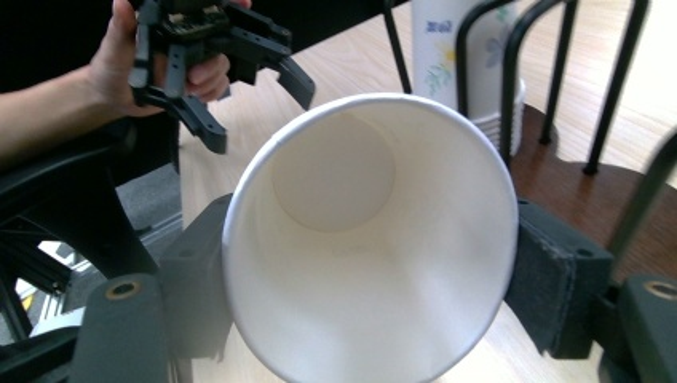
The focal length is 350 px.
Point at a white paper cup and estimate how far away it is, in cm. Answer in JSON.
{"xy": [371, 240], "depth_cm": 13.8}
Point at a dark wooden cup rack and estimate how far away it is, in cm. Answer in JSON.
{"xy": [575, 171], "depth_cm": 21.9}
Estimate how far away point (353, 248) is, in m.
0.136
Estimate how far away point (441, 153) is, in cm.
9.1
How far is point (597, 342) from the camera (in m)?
0.067
